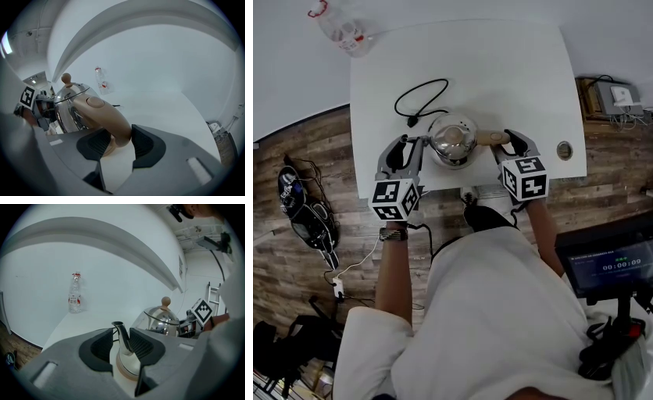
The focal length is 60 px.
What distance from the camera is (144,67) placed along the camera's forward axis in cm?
39.7

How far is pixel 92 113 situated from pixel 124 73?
0.47m

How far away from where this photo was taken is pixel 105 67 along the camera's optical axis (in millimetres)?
519

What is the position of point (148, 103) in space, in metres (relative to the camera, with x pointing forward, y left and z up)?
(0.349, -0.163, -0.040)

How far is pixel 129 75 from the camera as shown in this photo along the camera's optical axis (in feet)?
1.55

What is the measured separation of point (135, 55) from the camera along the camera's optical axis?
0.38 meters

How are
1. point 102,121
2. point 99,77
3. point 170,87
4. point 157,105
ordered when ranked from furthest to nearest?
point 99,77 → point 170,87 → point 157,105 → point 102,121

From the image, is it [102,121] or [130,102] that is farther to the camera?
[130,102]

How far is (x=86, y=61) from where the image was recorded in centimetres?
56.5

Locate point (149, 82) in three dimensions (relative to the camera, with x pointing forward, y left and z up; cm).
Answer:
(43.7, -22.0, 12.3)

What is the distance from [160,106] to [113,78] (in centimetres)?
46.7

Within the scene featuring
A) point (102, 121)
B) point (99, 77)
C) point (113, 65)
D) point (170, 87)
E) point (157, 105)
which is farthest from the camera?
point (99, 77)

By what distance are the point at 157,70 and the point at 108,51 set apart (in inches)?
17.34

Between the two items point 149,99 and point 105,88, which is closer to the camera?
point 149,99

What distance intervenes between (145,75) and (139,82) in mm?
77

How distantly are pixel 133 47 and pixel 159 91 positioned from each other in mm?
406

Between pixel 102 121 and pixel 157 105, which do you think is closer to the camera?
pixel 102 121

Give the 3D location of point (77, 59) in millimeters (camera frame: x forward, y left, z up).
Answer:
(597, 622, 530)

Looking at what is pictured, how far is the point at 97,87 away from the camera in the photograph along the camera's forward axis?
69.1 centimetres

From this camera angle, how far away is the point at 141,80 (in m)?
0.46

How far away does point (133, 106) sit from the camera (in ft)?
1.21

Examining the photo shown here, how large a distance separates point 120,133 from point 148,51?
493 millimetres

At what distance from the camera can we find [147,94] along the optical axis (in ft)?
1.44
